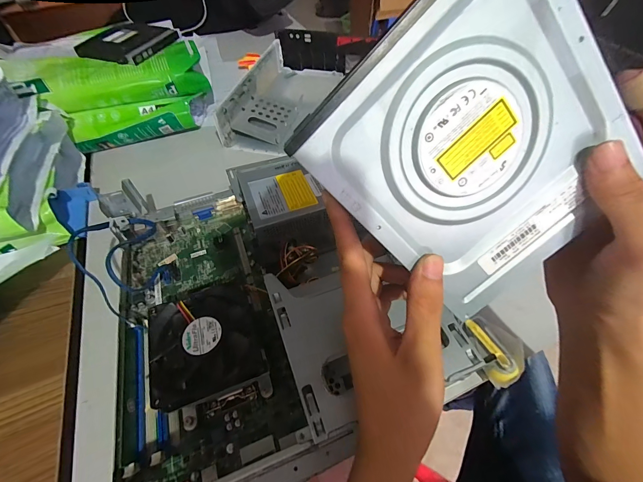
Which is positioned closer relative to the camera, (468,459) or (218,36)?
(468,459)

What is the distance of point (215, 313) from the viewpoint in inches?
10.76

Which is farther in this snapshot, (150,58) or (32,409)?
(150,58)

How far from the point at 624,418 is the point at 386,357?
19.5cm

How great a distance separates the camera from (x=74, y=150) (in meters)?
0.56

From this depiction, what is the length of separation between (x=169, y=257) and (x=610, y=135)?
1.473ft

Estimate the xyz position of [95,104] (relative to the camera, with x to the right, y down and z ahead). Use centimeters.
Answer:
(-41.0, -24.7, 52.7)

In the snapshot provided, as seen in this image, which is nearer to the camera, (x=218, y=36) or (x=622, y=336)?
(x=622, y=336)

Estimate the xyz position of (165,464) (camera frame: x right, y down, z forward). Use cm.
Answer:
(-14.0, 20.1, 26.1)

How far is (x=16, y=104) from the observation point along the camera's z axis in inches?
17.77

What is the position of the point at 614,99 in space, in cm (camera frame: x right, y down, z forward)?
(15.7, -7.6, 15.6)

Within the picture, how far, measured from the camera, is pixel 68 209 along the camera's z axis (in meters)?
0.45

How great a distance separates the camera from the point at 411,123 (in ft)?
0.50

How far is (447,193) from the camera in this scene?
0.17m

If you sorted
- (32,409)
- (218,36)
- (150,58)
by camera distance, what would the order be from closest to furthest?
(32,409), (150,58), (218,36)

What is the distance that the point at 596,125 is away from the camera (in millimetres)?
162

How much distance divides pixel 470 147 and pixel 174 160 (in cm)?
68.7

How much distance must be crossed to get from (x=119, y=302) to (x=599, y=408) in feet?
1.51

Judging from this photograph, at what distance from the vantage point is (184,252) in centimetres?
40.6

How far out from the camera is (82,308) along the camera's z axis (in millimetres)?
370

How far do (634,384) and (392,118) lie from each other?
24.5 centimetres

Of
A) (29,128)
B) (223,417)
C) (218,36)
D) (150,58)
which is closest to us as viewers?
(223,417)

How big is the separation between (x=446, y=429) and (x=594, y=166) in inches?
38.72
